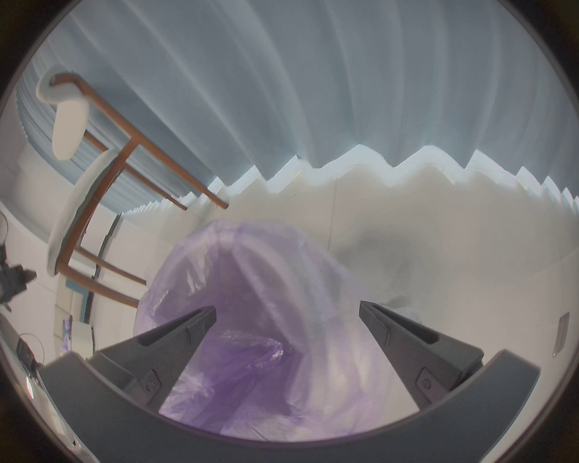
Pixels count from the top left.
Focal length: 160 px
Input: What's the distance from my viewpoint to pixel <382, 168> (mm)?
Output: 360 mm
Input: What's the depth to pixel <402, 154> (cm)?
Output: 30.2 cm
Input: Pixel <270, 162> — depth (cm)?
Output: 45.3 cm
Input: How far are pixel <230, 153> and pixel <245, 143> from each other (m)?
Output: 0.159 m
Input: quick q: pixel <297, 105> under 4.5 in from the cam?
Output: no
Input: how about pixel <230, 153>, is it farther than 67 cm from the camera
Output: no
